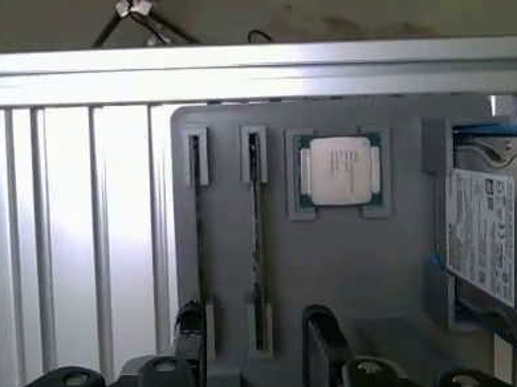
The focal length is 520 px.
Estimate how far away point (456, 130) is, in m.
0.301
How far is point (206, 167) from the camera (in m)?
0.316
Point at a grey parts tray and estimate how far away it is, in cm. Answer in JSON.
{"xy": [355, 259], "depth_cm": 33.6}
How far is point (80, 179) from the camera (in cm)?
35.1
